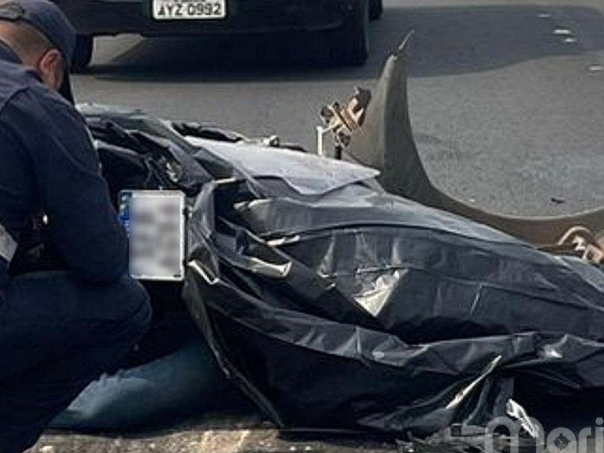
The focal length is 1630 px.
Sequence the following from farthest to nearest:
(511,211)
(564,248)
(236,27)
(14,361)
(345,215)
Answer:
(236,27)
(511,211)
(564,248)
(345,215)
(14,361)

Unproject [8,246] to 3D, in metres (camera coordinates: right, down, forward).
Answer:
(-0.70, 0.05, 3.84)

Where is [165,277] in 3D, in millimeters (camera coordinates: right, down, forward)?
(-372, 138, 4423)

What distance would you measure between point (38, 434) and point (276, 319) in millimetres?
687

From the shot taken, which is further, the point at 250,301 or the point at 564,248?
the point at 564,248

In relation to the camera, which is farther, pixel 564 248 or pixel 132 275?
pixel 564 248

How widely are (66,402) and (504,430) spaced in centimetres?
112

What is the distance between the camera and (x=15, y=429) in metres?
3.94

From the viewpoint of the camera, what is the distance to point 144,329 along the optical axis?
13.7 ft

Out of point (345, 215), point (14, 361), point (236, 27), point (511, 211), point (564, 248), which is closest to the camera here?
point (14, 361)

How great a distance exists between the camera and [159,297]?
4543mm

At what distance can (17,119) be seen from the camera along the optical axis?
376cm

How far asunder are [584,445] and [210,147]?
143 centimetres

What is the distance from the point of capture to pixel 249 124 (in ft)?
28.9

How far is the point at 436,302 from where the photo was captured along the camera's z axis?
4361mm

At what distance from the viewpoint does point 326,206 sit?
4630mm

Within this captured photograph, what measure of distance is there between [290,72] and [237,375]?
6.30 meters

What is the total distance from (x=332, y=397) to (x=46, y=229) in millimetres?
888

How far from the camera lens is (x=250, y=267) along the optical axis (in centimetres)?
432

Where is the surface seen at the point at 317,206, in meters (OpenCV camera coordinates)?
(0.04, -0.06, 4.62)

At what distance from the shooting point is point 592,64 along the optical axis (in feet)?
36.7

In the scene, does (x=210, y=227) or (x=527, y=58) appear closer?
(x=210, y=227)

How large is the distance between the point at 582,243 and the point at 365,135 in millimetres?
807
